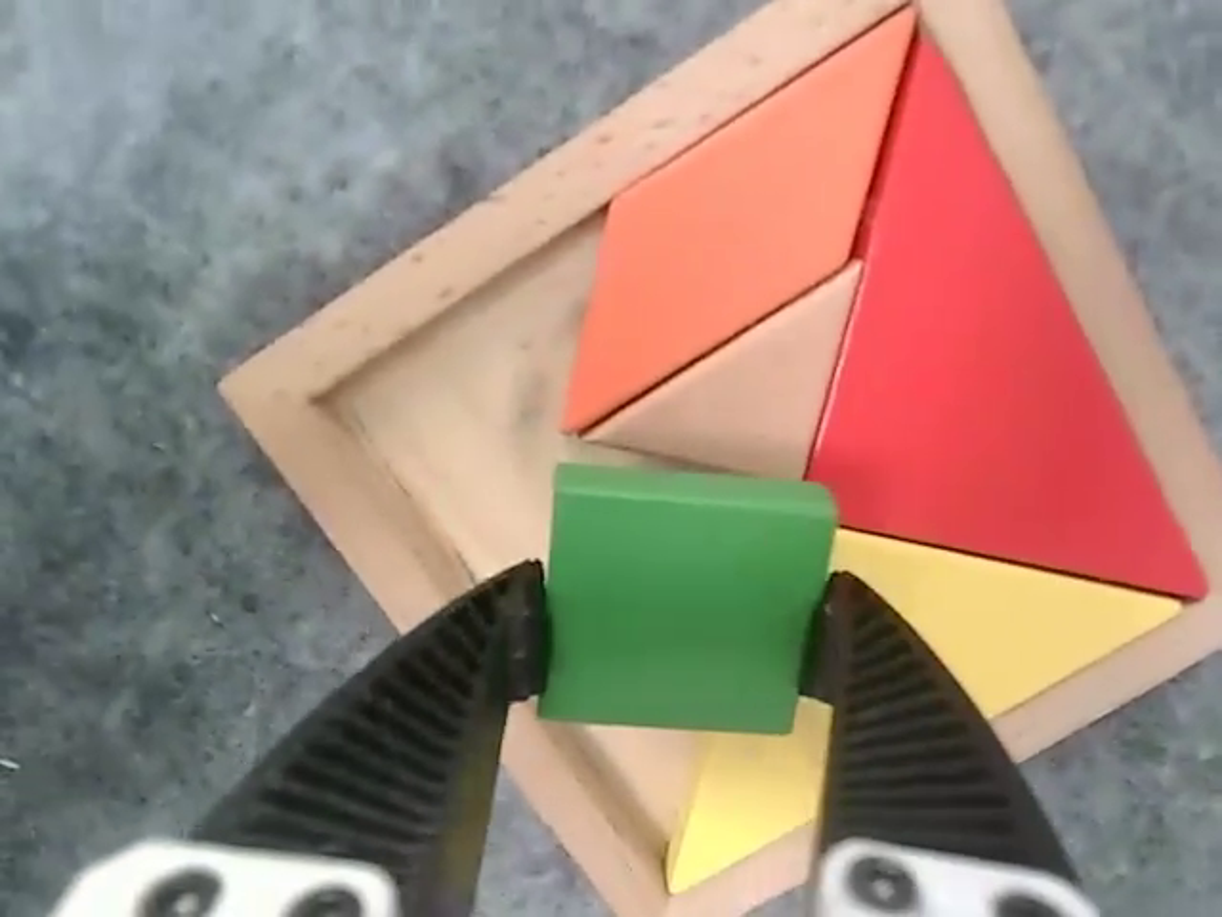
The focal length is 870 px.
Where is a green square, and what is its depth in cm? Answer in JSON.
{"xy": [688, 575], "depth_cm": 11.7}
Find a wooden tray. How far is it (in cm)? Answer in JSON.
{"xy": [461, 237], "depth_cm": 12.4}
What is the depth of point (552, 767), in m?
0.148
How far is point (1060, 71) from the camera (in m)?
0.130
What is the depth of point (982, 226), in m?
0.125
